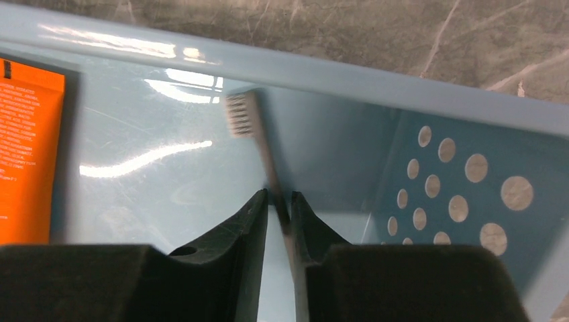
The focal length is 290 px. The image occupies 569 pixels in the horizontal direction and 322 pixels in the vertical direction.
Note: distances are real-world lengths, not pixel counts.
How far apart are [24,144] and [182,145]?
6.4 centimetres

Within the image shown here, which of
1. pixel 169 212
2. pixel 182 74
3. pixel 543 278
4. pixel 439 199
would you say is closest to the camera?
pixel 543 278

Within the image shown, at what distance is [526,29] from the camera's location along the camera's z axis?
4.93 inches

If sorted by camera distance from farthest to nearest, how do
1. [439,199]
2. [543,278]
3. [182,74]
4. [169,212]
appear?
[169,212] > [182,74] > [439,199] > [543,278]

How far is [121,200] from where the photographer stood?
0.488ft

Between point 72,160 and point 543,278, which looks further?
point 72,160

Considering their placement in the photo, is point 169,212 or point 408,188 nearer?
point 408,188

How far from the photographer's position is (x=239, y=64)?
0.161 ft

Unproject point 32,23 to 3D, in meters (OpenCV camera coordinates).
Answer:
(-0.043, -0.023, 0.048)

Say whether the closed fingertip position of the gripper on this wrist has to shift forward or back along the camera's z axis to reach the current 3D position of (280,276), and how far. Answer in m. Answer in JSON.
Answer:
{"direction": "forward", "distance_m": 0.021}

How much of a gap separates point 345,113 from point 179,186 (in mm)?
90

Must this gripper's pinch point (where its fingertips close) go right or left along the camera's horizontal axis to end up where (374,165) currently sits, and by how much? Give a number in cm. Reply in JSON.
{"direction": "right", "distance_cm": 4.8}

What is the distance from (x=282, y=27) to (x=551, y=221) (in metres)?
0.110

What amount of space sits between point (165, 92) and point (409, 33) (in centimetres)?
11.0

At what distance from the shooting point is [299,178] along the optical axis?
0.482 ft

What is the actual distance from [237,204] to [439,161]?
97 millimetres

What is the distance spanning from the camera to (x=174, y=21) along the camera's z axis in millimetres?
120

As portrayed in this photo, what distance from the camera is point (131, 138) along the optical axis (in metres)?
0.137

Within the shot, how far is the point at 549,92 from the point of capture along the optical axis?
0.447 feet

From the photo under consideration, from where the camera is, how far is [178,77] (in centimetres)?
12.7

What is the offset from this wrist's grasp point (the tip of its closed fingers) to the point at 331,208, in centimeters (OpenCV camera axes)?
(2.8, 0.7, 0.5)

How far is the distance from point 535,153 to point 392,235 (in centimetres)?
7.7

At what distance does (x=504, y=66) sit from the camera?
0.131 m

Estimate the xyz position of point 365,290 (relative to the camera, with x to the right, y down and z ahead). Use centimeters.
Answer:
(0.8, 1.4, 3.0)

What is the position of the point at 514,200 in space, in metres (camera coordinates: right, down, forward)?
(0.059, 0.011, 0.075)

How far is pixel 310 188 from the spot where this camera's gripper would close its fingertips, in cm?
1.7

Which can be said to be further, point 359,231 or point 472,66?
point 359,231
